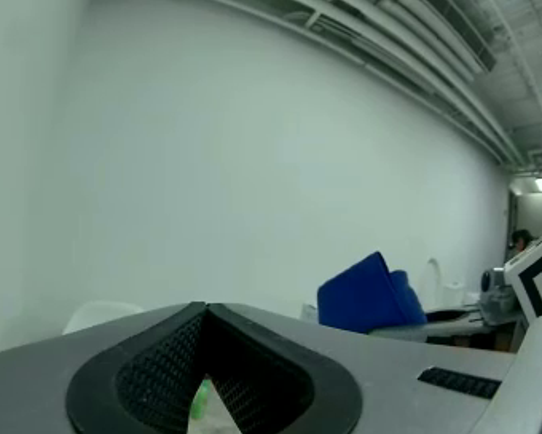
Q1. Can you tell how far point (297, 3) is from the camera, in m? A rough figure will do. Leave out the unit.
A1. 1.59

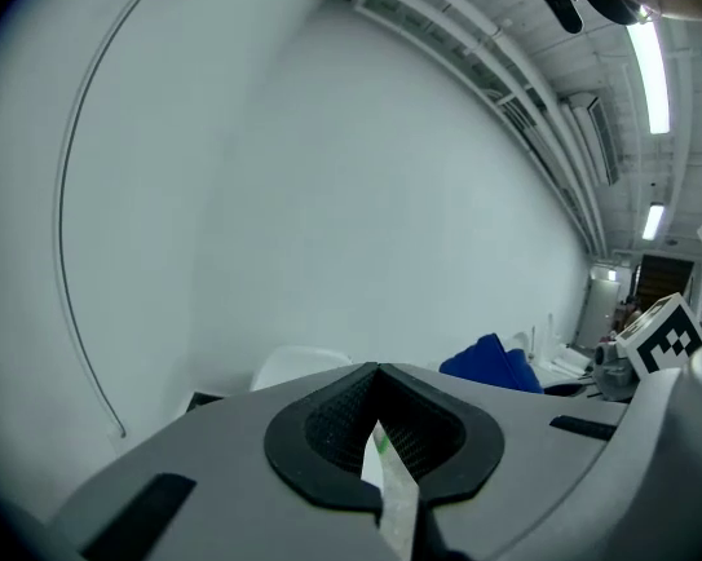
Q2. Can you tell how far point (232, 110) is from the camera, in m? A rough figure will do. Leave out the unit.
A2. 0.68

